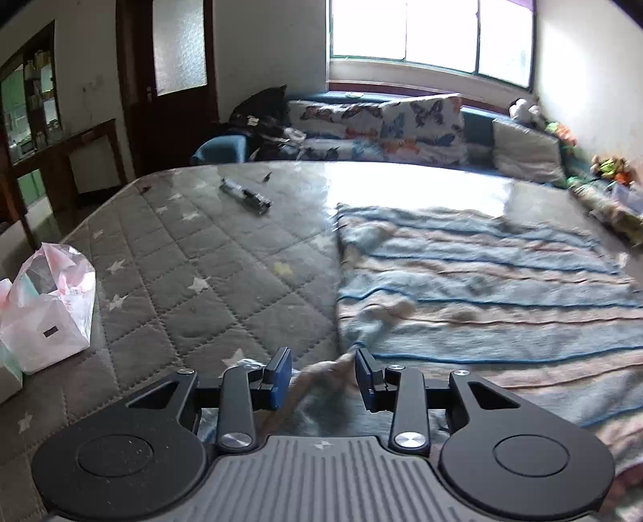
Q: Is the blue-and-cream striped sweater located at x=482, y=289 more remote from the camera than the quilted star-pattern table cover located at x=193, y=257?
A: No.
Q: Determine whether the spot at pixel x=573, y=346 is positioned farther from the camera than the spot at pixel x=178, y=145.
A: No.
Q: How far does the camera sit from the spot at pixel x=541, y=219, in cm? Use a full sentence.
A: In camera coordinates, the spot at pixel x=541, y=219 has a depth of 38.2 centimetres.
